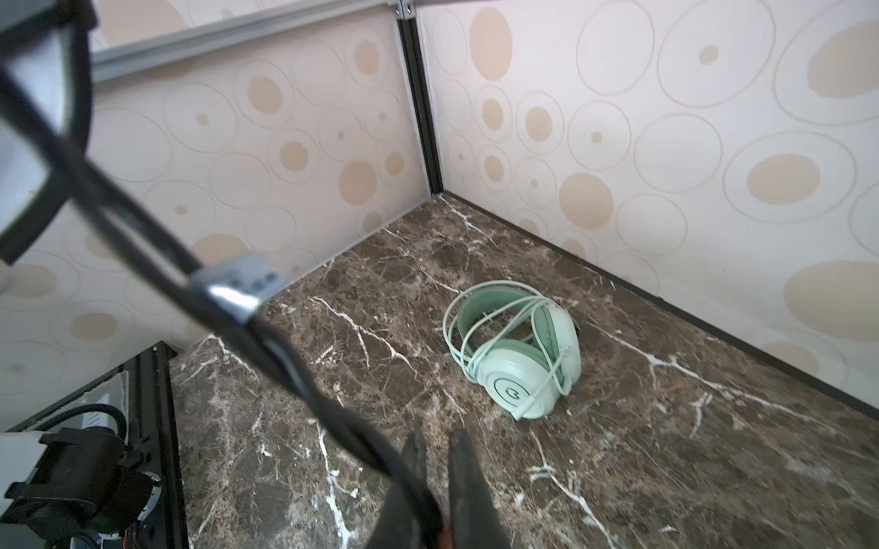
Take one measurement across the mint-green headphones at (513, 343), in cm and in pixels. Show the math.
Physical size ≈ 15.2 cm
Edges: (480, 384), (550, 299)
Size in pixels = sqrt((550 - 480)^2 + (384 - 299)^2) = 110 px
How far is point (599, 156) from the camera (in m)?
0.506
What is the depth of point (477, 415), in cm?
43.4
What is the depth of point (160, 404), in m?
0.534
